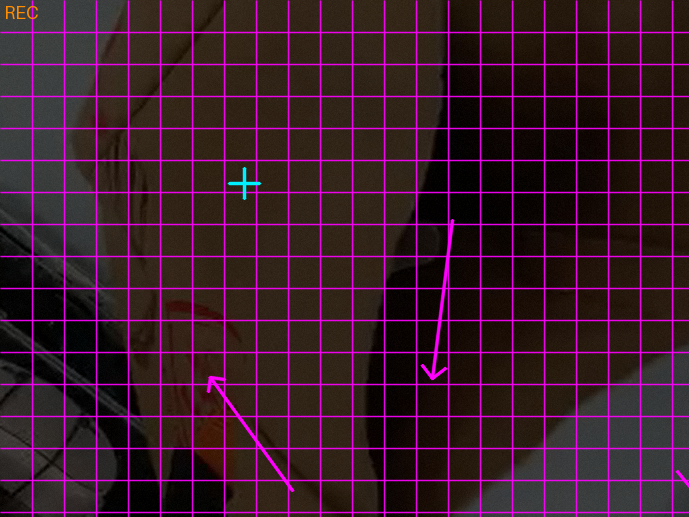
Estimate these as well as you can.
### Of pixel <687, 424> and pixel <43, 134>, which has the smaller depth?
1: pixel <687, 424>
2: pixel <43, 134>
2

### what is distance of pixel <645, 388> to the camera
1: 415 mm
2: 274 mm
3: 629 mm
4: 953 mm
4

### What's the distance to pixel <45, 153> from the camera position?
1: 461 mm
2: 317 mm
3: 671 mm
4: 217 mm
3

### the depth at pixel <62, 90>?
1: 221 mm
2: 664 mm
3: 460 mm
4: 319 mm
2

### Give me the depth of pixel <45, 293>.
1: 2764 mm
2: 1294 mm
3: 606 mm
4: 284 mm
3

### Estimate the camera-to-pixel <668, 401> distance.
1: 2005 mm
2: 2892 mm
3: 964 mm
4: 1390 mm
3

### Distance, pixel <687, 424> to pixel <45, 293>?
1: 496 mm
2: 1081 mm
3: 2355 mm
2

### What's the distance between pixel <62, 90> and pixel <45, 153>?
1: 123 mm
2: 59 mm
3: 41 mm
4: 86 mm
4

